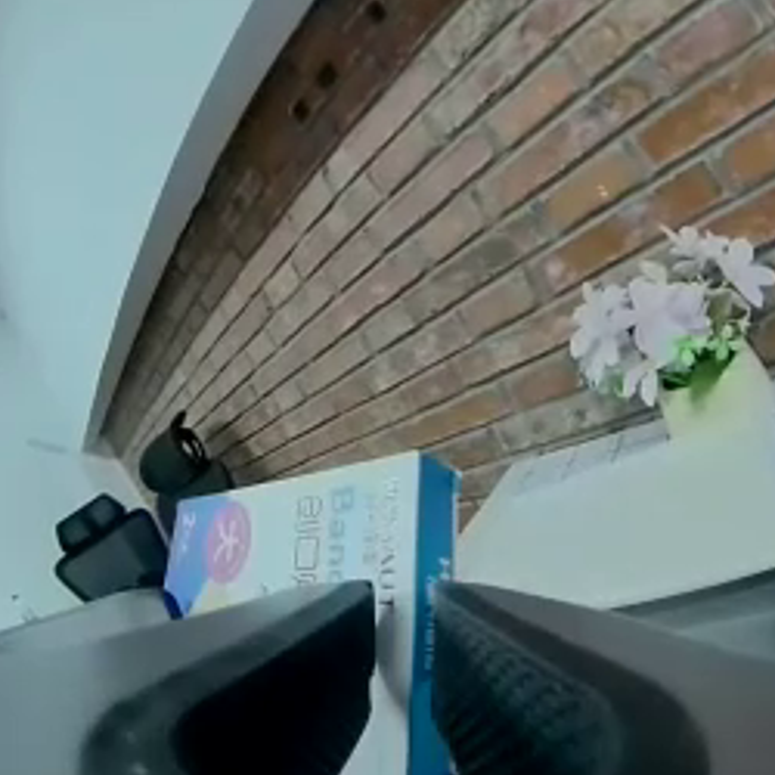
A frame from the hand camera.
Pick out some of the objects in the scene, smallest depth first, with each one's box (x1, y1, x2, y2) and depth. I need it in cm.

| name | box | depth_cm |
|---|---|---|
| black chair | [140, 412, 232, 536] | 112.1 |
| black chair | [53, 496, 167, 601] | 192.5 |

